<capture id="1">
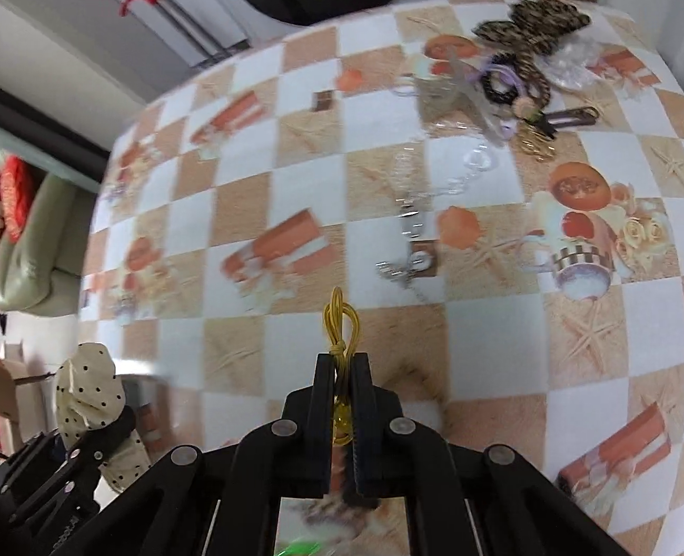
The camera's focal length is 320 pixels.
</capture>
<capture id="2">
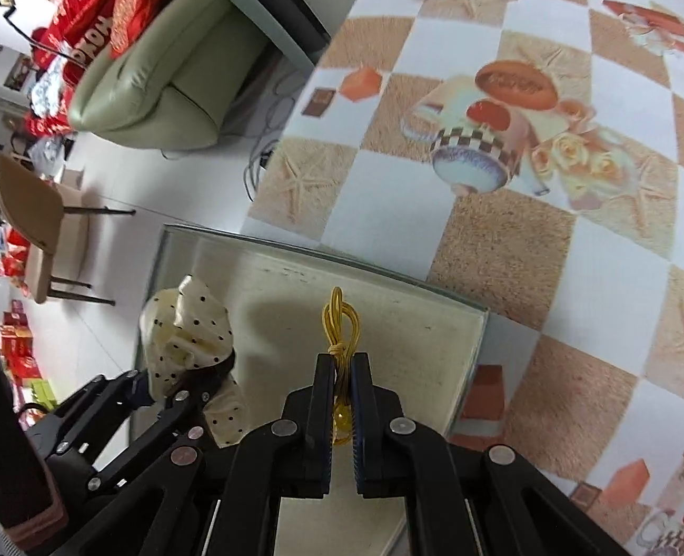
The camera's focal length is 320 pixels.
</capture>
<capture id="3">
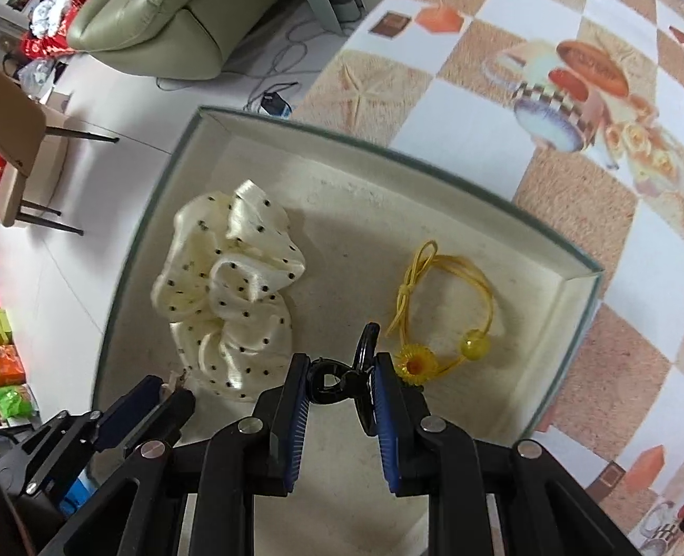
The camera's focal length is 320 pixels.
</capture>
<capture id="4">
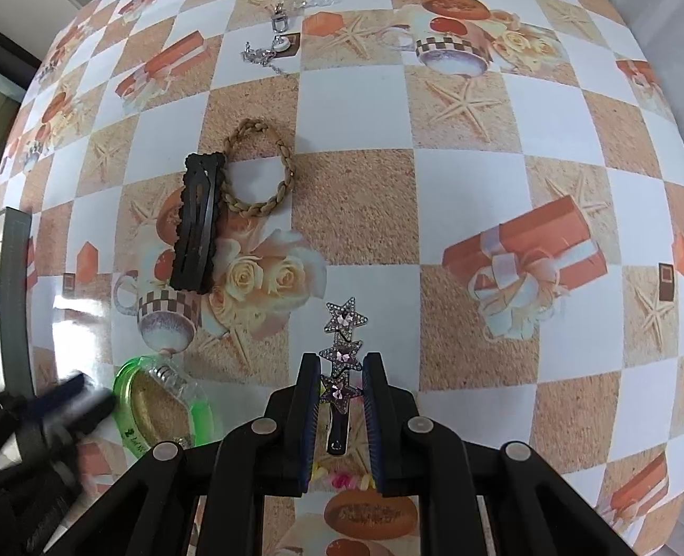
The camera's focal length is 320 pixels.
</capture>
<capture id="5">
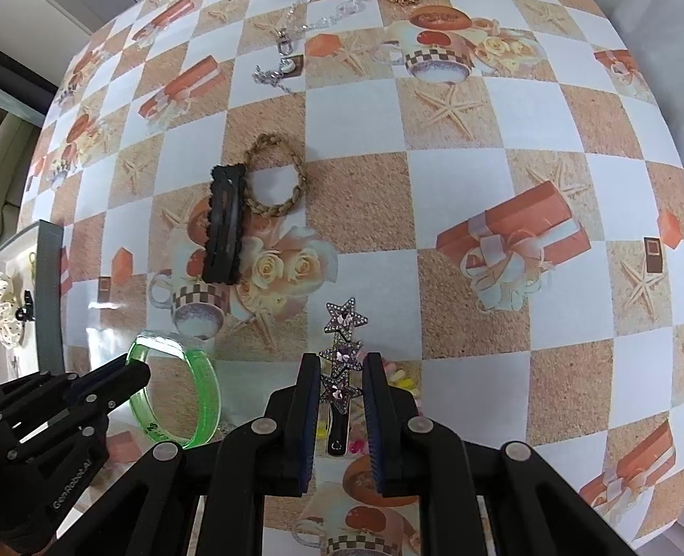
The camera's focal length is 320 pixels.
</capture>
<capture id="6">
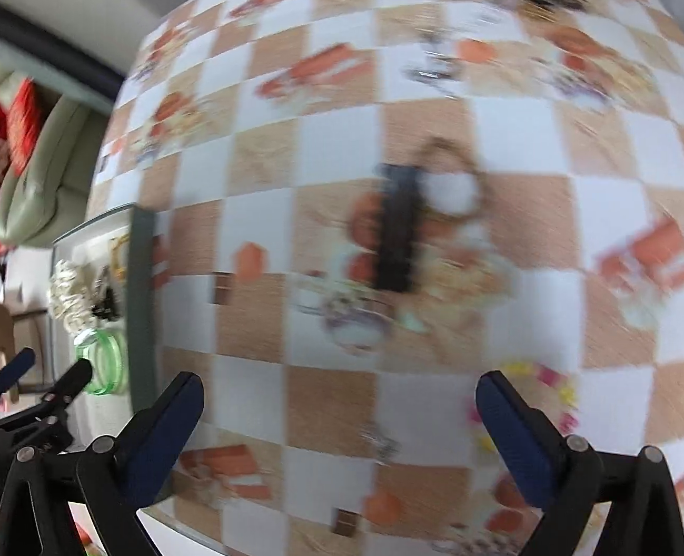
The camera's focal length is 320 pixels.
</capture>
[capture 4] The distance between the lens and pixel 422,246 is 0.160 m.
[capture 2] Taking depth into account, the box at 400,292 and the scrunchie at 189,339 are 0.110 m apart.
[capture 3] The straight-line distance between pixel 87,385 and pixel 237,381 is 1.480 m.
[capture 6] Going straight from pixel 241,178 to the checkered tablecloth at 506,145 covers 0.204 m.
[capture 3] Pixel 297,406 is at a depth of 0.084 m.
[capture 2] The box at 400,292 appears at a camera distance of 0.165 m.
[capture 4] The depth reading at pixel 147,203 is 0.184 m.
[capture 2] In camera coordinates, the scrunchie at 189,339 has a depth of 0.146 m.
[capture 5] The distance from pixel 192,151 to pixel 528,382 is 0.289 m.
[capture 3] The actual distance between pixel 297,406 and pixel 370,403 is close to 0.041 m.
